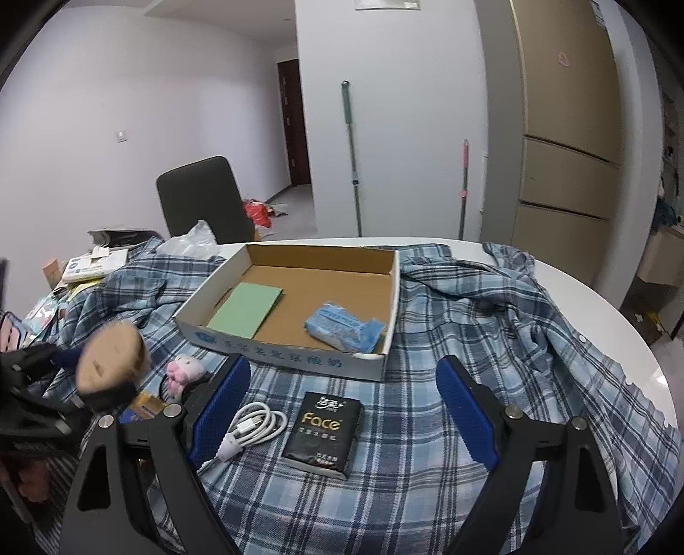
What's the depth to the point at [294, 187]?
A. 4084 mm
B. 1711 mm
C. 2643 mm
A
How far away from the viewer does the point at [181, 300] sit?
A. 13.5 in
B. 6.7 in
A
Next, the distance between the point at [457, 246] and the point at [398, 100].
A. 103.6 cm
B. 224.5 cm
A
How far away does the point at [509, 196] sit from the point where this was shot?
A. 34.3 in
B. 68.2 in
A
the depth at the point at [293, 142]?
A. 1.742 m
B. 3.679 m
B
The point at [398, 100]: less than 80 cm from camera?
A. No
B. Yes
A
